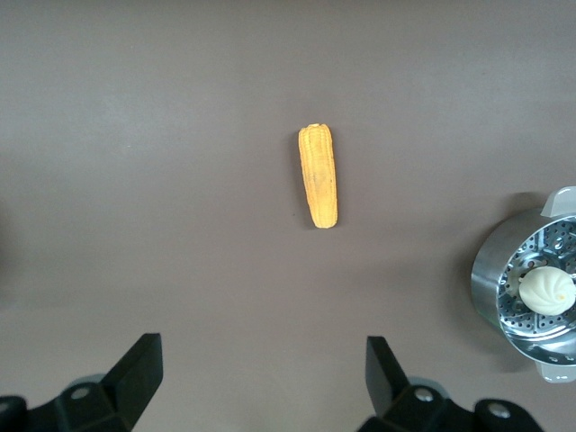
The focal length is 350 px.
### The corn — real length?
Approximately 15.2 cm.

### Quick one: is the corn under 8 cm wide?
yes

### What's the camera depth reading for the corn?
About 50.0 cm from the camera.

